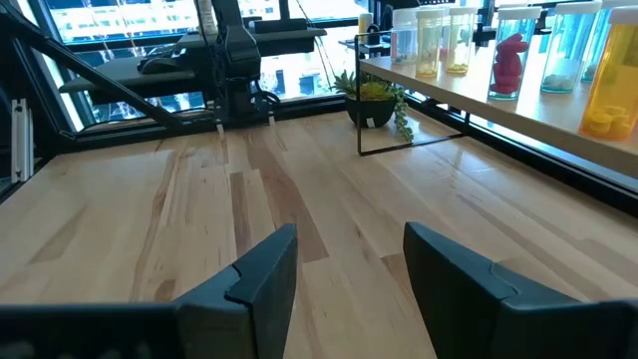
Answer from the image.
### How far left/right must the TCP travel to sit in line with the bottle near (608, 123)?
0.138 meters right

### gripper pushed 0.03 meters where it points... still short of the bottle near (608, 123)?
yes

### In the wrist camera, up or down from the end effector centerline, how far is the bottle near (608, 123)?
0.024 meters up

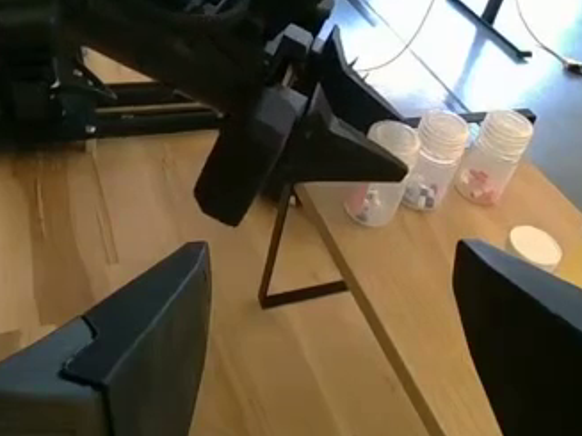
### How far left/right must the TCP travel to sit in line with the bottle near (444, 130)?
0.086 meters right

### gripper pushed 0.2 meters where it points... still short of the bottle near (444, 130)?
yes

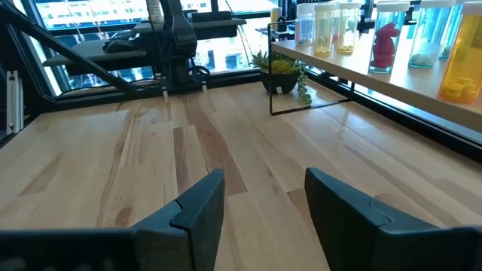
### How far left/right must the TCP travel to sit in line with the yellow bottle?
0.137 meters right

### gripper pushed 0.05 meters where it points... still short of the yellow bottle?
yes

